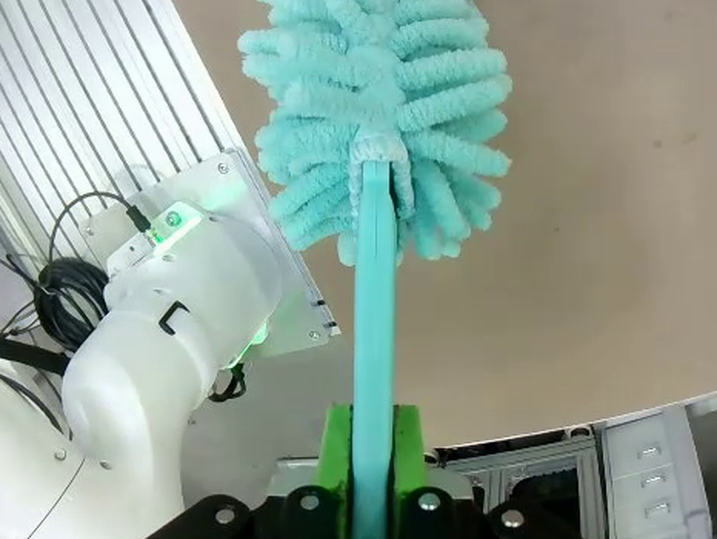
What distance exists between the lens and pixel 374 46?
0.14 meters

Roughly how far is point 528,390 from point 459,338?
3.01 inches

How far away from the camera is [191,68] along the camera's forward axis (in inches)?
19.64

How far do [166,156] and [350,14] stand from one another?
0.45m

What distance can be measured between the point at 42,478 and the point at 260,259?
1.019 feet

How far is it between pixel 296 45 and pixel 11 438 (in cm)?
30.5

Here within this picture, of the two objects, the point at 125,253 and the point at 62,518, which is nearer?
the point at 62,518

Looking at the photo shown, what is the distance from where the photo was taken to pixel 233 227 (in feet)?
1.81

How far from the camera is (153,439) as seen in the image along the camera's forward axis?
14.69 inches

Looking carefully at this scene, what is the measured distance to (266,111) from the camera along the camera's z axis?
35.4 cm

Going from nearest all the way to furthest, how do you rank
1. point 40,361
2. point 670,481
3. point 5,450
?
point 5,450, point 40,361, point 670,481

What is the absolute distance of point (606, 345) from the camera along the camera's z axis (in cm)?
38.9

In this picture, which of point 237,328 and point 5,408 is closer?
point 5,408

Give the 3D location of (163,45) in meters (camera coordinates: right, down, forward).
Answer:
(-0.187, -0.218, 0.486)

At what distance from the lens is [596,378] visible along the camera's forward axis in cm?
40.6

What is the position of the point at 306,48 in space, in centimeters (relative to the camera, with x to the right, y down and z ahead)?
(-1.3, -5.7, 13.5)

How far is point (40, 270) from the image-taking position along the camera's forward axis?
0.68m

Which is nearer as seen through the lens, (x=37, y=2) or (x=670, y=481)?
(x=37, y=2)

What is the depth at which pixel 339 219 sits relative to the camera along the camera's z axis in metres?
0.15

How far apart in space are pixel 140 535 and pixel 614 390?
37.4 centimetres

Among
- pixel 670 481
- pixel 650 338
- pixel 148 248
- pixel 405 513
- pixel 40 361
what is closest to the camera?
pixel 405 513

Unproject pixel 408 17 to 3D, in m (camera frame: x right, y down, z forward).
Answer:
(0.015, -0.072, 0.147)

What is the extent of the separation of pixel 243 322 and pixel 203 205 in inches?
5.38
